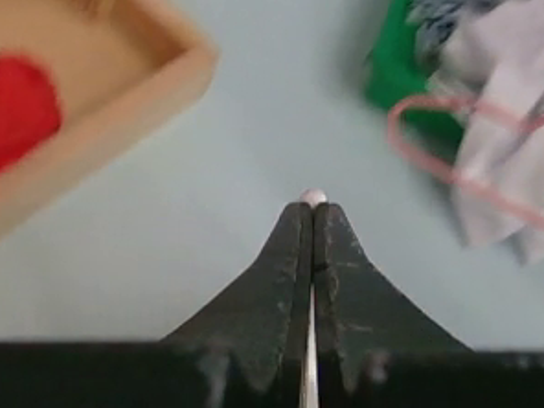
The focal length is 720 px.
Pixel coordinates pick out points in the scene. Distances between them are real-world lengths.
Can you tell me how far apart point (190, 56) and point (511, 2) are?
300mm

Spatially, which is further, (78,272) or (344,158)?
(344,158)

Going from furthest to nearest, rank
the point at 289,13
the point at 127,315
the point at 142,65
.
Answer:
the point at 289,13
the point at 142,65
the point at 127,315

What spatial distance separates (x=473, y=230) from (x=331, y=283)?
48.7cm

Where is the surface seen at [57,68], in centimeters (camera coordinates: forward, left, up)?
(53.3, 15.7, 10.0)

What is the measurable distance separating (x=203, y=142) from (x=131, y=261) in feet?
0.362

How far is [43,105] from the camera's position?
1.451 ft

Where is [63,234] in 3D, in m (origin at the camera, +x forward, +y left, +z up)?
(0.485, 0.136, -0.019)

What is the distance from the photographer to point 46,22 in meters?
0.548

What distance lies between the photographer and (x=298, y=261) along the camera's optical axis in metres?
0.110

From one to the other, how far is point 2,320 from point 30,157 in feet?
0.326

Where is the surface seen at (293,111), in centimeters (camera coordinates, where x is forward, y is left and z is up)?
(58.5, -1.8, 7.6)

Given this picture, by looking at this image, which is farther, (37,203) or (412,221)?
(412,221)

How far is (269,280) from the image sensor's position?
0.334 ft

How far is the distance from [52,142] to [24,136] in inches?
1.30

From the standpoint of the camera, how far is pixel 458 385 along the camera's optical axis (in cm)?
3.4

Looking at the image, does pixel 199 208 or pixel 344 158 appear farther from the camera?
pixel 344 158

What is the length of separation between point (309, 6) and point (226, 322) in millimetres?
590

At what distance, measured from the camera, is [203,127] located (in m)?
0.553

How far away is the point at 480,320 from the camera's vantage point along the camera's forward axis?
1.793ft

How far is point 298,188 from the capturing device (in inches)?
21.75

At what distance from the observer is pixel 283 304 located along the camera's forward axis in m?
0.093

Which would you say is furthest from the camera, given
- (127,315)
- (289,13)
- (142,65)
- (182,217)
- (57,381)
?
(289,13)
